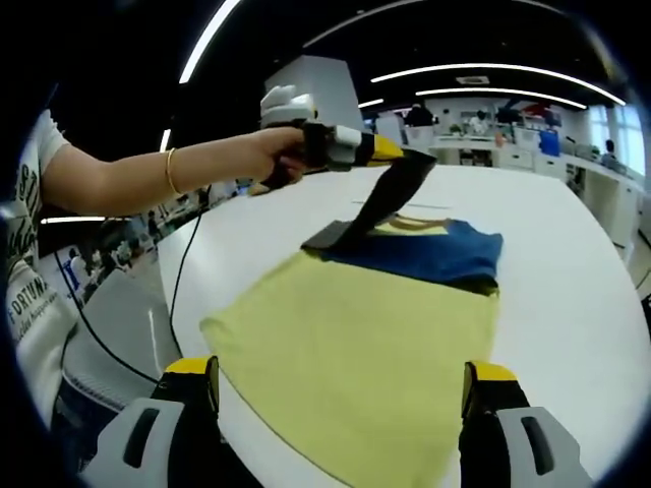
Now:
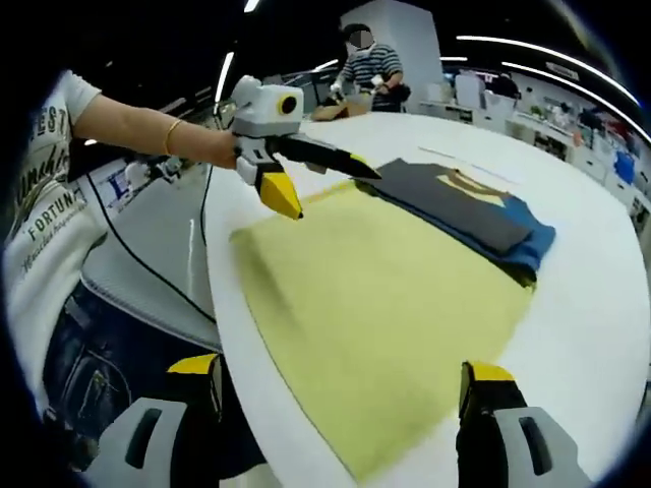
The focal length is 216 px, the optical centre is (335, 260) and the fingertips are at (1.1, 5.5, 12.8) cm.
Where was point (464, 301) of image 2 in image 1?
[434, 328]
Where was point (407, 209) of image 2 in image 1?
[357, 265]
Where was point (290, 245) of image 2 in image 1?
[259, 324]
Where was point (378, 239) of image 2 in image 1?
[340, 299]
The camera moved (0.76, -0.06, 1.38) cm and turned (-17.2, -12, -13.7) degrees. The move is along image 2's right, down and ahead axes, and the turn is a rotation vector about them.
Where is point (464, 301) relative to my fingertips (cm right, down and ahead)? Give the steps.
In image 1: (434, 328)
Lens distortion: too large to triangulate
Depth by eye: about 17.8 cm
Right of the camera: about 12.3 cm
Down from the camera: about 3.9 cm
From the fingertips = (right, down, depth) - fingertips = (12.3, 3.9, 17.8) - (1.1, 5.5, 12.8) = (11.2, -1.6, 5.0) cm
If I closed now, would that point be between the fingertips? no
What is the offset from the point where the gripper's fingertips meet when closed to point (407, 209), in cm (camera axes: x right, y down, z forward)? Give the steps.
In image 1: (357, 265)
Lens distortion: small
Corrected for the turn = (357, 265) rotated by (17.2, 12, 13.7) degrees = (412, 209)
Disparity in x = 412 - 407 = 5 px, too small to triangulate
Depth by eye: about 29.2 cm
Right of the camera: about 10.2 cm
Down from the camera: about -7.3 cm
From the fingertips = (right, down, depth) - fingertips = (10.2, -7.3, 29.2) - (1.1, 5.5, 12.8) = (9.1, -12.8, 16.4) cm
If I closed now, would that point be between the fingertips? no
